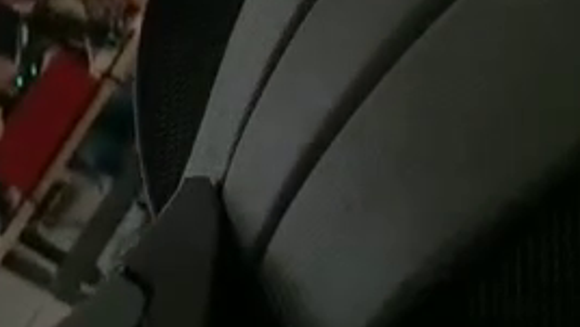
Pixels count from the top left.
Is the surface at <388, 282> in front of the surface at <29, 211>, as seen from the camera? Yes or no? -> yes
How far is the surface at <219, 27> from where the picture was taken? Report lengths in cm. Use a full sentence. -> The range from the camera to the surface at <219, 27> is 14.2cm.
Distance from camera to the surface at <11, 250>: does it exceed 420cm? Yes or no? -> no
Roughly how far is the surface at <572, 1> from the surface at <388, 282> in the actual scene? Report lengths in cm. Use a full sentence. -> Between the surface at <572, 1> and the surface at <388, 282>, the distance is 3.5cm.
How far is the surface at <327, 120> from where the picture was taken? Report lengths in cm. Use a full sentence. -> The estimated depth of the surface at <327, 120> from the camera is 9.0cm.
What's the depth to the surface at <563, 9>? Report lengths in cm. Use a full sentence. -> From the viewpoint of this photo, the surface at <563, 9> is 7.8cm away.
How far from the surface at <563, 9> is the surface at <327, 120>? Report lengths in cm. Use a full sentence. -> Taking depth into account, the surface at <327, 120> and the surface at <563, 9> are 2.9cm apart.
